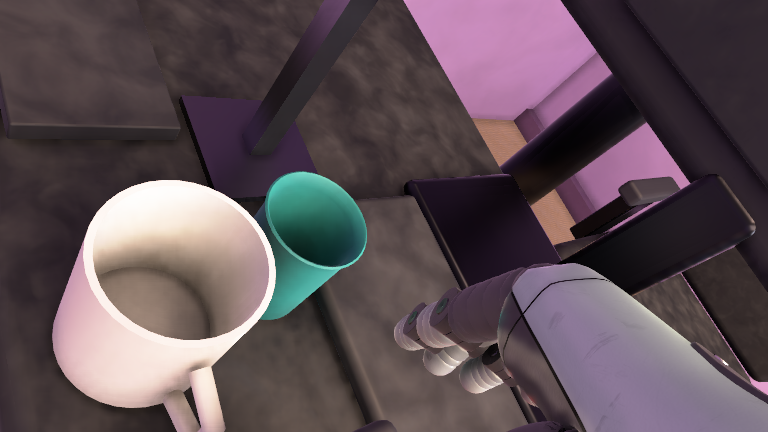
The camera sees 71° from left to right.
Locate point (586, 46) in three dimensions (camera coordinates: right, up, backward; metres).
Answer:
(0.835, 0.699, -2.218)

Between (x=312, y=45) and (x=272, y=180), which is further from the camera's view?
(x=272, y=180)

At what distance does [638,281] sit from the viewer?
18.94 inches

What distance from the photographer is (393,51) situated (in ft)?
2.451

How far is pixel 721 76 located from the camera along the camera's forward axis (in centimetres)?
41.7

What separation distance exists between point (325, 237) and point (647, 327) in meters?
0.330

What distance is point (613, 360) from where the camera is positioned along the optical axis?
0.094 metres

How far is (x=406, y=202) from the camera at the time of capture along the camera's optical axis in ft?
1.833

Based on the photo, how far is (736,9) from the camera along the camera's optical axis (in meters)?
0.406

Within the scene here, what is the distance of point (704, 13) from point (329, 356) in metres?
0.401

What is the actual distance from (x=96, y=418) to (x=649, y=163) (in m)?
2.271

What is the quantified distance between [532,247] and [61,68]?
0.509m

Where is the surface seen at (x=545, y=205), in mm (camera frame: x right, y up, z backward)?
(697, 45, -2324)

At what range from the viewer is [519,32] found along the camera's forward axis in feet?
6.259

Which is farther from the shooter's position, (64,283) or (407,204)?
(407,204)

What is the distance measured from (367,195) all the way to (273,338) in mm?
199

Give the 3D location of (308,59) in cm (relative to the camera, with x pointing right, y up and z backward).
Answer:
(-5.7, 11.9, -41.0)

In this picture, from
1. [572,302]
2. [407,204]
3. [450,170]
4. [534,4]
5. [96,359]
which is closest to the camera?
[572,302]

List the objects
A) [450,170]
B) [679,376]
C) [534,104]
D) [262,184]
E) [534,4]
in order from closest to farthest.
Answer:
[679,376]
[262,184]
[450,170]
[534,4]
[534,104]

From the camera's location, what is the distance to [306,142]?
0.551 meters

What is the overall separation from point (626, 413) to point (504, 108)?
2.443 metres

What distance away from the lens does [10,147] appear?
37.8cm

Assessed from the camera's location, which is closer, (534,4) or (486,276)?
(486,276)
